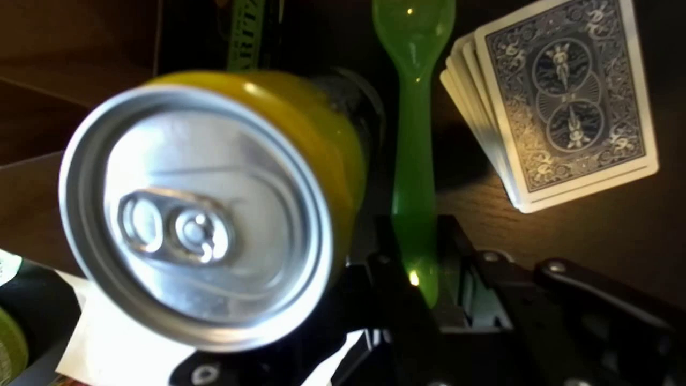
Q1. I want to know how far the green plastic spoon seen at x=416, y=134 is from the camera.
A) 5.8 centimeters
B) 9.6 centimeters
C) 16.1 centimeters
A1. C) 16.1 centimeters

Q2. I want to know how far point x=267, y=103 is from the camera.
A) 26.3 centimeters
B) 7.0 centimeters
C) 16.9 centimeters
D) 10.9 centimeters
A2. B) 7.0 centimeters

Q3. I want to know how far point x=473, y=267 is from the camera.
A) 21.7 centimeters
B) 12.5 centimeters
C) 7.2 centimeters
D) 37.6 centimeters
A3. B) 12.5 centimeters

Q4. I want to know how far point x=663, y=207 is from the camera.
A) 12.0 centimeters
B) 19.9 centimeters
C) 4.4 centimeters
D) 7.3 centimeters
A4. B) 19.9 centimeters

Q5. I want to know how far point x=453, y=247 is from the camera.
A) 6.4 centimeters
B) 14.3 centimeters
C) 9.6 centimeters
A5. B) 14.3 centimeters

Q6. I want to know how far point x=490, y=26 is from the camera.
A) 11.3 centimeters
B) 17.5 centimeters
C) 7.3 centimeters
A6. B) 17.5 centimeters

